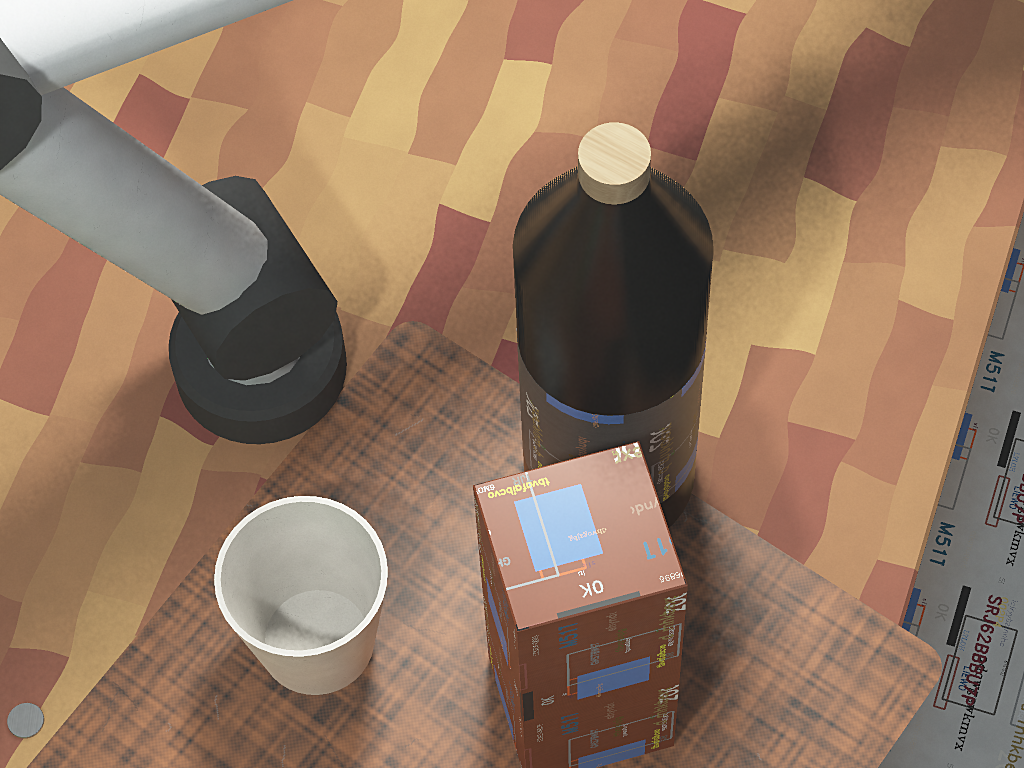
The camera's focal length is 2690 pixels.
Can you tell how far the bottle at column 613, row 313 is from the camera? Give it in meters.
1.15
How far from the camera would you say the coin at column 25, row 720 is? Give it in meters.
1.33
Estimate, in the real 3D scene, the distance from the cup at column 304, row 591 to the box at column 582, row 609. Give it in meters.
0.26
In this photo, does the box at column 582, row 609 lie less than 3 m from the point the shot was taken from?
Yes.
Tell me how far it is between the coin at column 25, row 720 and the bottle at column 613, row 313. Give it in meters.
0.39
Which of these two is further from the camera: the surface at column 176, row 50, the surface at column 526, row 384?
surface at column 176, row 50
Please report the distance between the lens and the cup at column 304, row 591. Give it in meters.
1.35
